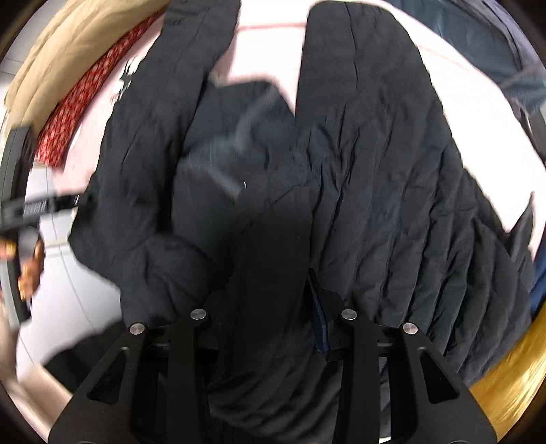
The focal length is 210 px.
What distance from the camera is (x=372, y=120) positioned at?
0.150m

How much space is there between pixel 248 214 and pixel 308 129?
8.3 cm

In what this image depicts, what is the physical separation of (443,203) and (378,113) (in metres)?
0.102

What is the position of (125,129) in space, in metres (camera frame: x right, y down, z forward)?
(-0.113, -0.072, 0.123)

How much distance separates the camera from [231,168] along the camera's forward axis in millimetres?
132

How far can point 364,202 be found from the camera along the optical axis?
0.142 m

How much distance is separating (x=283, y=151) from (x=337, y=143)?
45mm

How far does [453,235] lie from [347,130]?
0.150 meters

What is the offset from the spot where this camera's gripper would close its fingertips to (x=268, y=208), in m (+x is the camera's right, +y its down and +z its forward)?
(-0.003, -0.045, 0.001)

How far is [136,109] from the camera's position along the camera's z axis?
0.398 feet

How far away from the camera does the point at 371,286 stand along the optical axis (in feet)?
0.486

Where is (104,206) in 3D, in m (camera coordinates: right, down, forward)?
(-0.130, -0.013, 0.126)

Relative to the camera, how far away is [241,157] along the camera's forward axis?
0.134 metres

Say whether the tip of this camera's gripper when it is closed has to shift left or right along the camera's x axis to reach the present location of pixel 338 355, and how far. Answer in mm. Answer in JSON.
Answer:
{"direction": "right", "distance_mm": 25}

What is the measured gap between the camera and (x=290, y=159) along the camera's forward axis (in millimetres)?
141

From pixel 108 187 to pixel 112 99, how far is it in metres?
0.257

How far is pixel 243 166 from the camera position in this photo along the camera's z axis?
0.134 metres

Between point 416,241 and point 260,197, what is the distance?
0.453 ft

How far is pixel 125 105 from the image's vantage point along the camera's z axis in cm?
12.2

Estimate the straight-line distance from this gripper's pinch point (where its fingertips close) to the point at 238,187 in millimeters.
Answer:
63

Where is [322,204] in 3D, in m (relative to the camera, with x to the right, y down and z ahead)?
(0.035, -0.013, 0.142)
